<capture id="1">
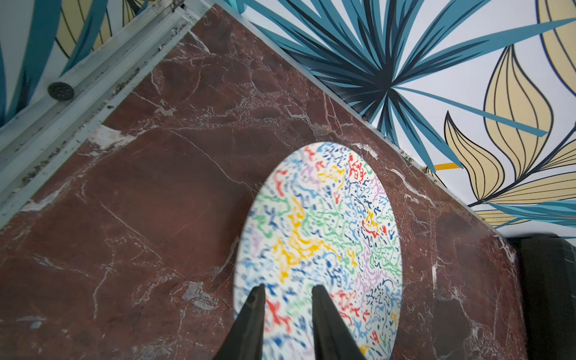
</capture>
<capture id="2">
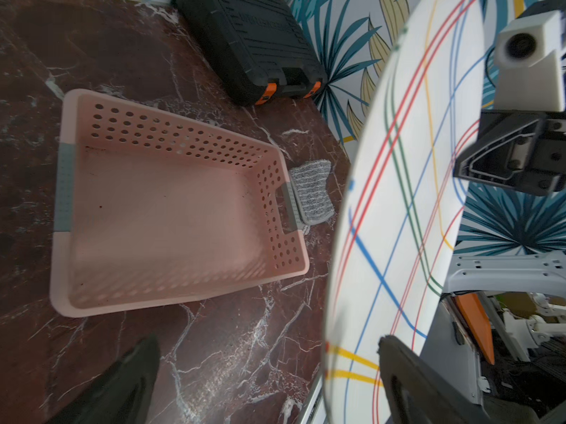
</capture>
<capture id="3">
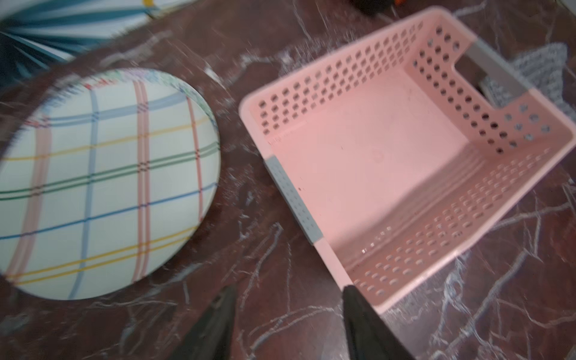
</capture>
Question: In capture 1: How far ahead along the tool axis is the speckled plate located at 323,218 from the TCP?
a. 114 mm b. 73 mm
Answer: a

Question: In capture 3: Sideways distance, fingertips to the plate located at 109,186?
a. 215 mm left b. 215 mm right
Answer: a

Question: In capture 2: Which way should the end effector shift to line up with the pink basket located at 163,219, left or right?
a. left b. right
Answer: a

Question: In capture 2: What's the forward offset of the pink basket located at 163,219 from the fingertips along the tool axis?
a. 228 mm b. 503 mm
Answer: a

